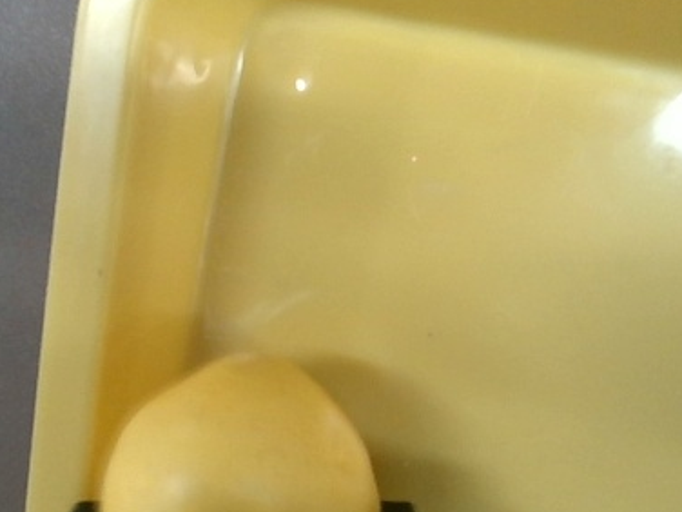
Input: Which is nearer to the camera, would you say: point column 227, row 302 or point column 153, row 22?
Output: point column 153, row 22
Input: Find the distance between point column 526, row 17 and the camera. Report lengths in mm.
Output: 150
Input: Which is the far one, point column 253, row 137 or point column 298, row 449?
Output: point column 253, row 137
